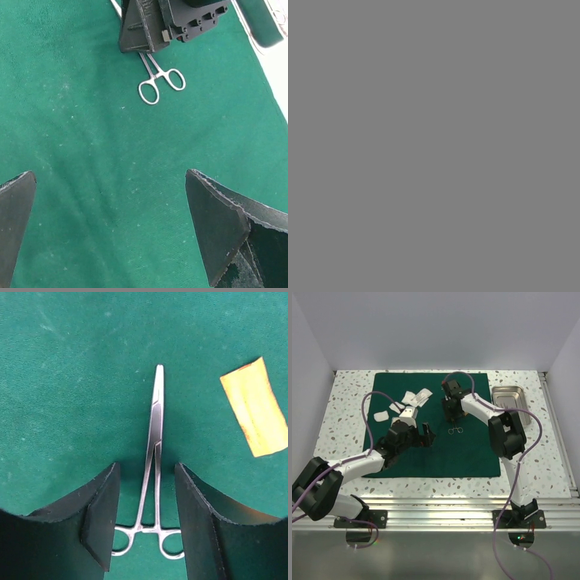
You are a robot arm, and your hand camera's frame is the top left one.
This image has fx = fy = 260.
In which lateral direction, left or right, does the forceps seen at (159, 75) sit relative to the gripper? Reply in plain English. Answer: Going by the photo, right.
